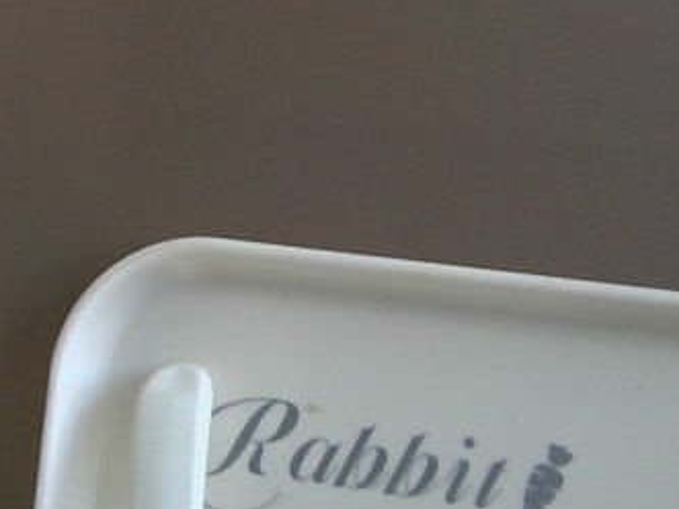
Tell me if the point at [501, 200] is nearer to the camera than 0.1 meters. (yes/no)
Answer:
No
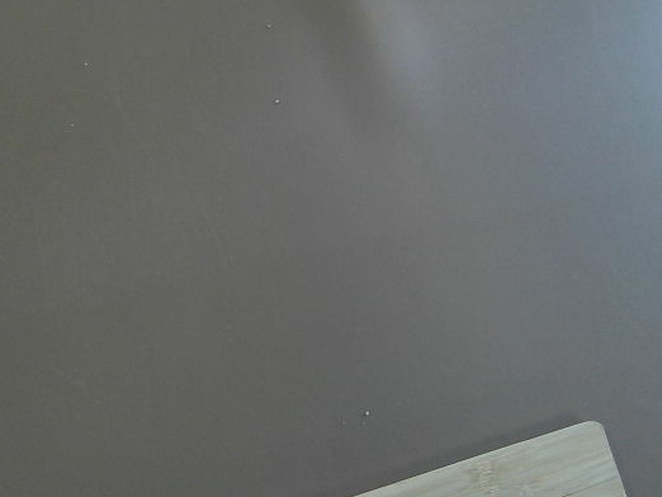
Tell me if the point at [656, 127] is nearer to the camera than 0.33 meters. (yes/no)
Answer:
No
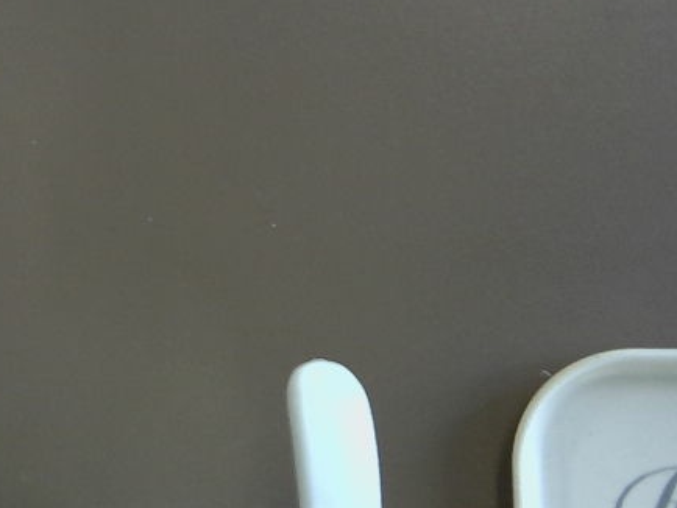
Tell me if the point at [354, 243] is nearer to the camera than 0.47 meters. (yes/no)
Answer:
Yes
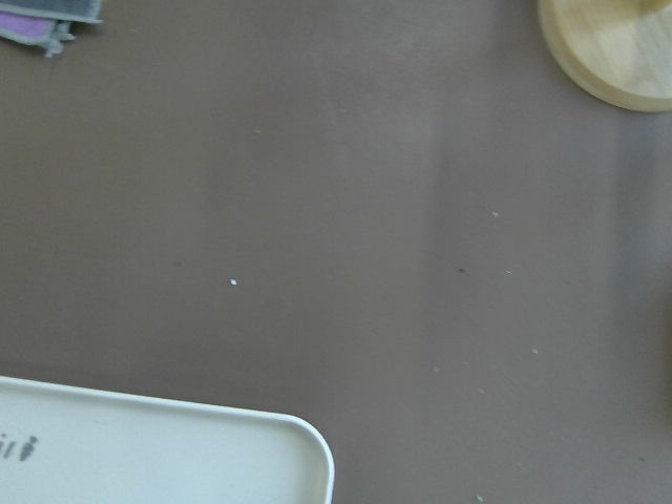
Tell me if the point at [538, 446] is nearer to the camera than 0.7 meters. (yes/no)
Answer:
Yes
